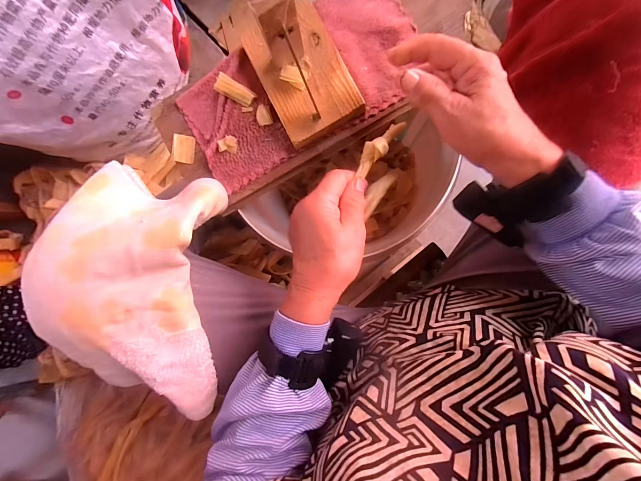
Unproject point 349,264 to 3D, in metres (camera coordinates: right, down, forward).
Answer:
(0.025, 0.021, 0.260)

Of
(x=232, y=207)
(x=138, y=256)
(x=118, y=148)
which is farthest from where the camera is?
(x=118, y=148)

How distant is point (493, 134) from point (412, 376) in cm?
19.8

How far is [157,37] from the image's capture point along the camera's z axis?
19.51 inches

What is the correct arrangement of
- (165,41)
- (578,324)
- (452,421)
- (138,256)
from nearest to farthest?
(452,421), (138,256), (578,324), (165,41)

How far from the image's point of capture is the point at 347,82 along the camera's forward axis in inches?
13.06

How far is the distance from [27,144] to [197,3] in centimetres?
47.2

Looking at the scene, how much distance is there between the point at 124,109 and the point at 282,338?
52.1cm

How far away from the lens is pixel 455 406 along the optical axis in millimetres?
217

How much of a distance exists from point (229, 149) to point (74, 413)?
561 mm

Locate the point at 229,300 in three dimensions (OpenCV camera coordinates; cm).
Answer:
(-9.7, 6.3, 32.3)

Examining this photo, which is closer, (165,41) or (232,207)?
(232,207)

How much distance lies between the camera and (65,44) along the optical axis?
42.5 centimetres

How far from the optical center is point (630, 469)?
0.13m

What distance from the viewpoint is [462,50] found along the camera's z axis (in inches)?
9.21

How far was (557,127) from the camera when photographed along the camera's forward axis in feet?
0.96

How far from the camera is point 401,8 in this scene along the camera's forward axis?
1.099 feet

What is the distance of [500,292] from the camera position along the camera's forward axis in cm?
32.2

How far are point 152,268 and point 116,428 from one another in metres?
0.43

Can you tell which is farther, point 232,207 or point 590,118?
point 232,207

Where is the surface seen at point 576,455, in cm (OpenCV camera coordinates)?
(12.5, 10.5, 14.9)

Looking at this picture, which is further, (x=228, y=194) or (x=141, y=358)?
(x=228, y=194)

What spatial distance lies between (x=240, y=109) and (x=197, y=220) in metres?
0.15
